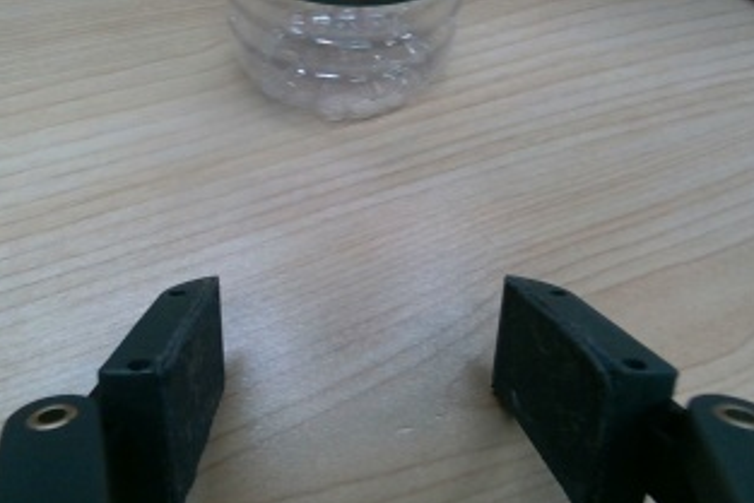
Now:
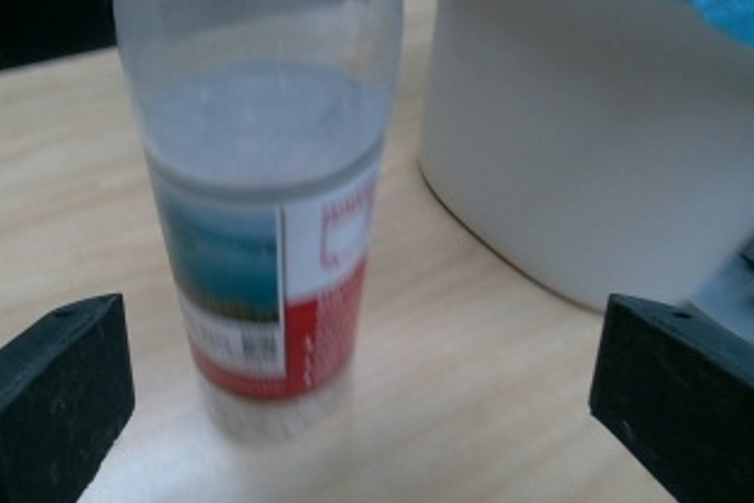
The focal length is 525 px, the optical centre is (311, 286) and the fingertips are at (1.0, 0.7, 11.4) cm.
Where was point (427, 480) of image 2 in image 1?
[550, 186]
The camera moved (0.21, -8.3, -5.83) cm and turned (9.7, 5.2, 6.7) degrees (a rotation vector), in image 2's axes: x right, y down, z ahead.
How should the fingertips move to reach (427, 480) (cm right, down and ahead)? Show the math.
Same point in image 1: (550, 186)
Lens distortion: small
With the camera's turn undone = (550, 186) rotated by (-9.7, -5.2, -6.7) degrees = (483, 255)
Disparity in y = 255 - 480 = -225 px
Pixels from centre = 255 - 286 = -31 px
Depth = (focal length * move down - pixels from centre * move ahead) / disparity = (525 * (-8.3) - (-31) * (-5.83)) / (-225) = (-4357.5 - 180.73) / (-225) = -4538.23 / (-225) = 20.2 cm
Right of the camera = (x - centre x) * depth / focal length = (427 - 311) * 20.2 / 525 = 4.5 cm
Down from the camera = (y - centre y) * depth / focal length = (480 - 286) * 20.2 / 525 = 7.5 cm
From the fingertips = (right, down, depth) - fingertips = (4.5, 7.5, 20.2) - (1.0, 0.7, 11.4) = (3.5, 6.8, 8.8) cm
Would the fingertips close on that exact spot? no
